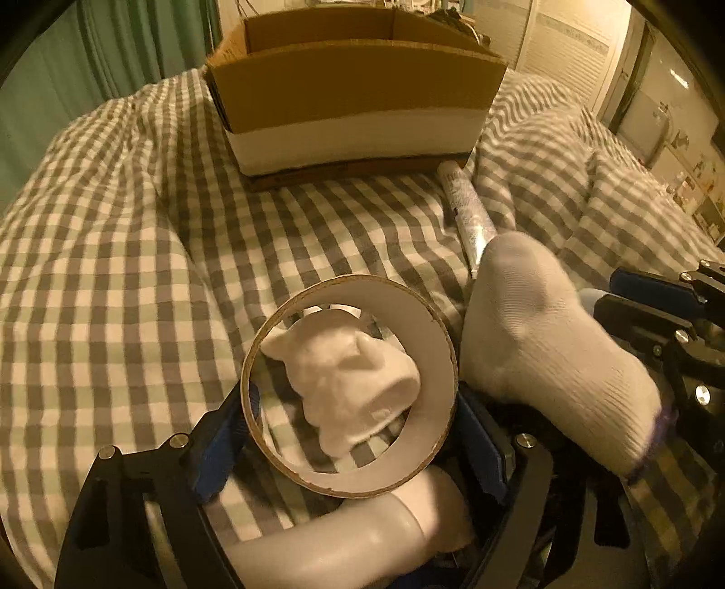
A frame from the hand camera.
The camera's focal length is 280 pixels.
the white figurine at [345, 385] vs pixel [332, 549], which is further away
white figurine at [345, 385]
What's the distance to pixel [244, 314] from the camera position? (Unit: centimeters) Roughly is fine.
15
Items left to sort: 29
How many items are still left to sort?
There are 29 items left to sort.
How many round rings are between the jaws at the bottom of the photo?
One ring.
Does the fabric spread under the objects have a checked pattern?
Yes, it does.
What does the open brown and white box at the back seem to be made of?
Cardboard.
